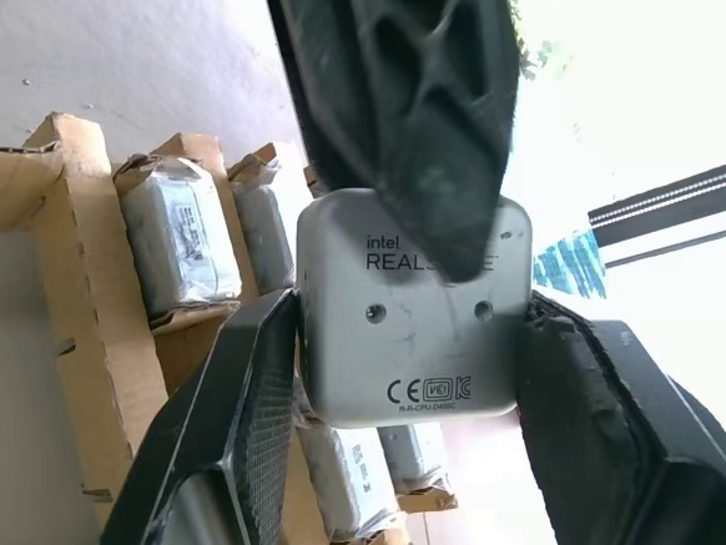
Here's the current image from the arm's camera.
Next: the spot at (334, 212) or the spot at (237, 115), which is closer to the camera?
the spot at (334, 212)
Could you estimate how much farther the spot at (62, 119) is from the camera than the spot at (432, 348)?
5.2 cm
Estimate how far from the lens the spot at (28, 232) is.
16.1 cm
